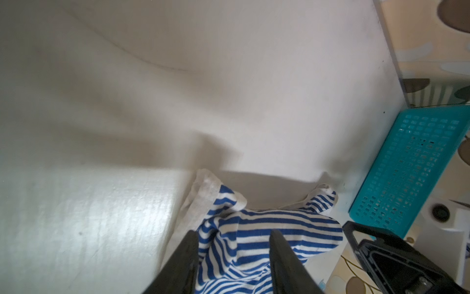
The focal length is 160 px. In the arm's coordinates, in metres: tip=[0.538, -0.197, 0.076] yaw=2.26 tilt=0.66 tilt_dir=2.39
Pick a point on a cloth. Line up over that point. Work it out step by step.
Cloth: pixel (234, 229)
Spot straight below the gripper: (210, 210)
Error right in the image ≈ 0.015 m
Error up in the image ≈ -0.020 m
Image right, in the arm's axes = (cos(yaw), sin(yaw)) = (cos(2.26), sin(2.26)) = (-0.636, 0.772)
Image up, in the arm's axes = (-sin(yaw), cos(yaw)) = (-0.772, -0.636)
Move = error right · image right + error up · image up = 0.015 · (-0.636, 0.772) + (-0.020) · (-0.772, -0.636) = (0.006, 0.024) m
Target = tip + move = (0.538, -0.197) + (0.006, 0.024) = (0.544, -0.173) m
Distance to move = √(0.006² + 0.024²) = 0.025 m
Lined up before moving (within 0.02 m)? 0.025 ≥ 0.02, so no
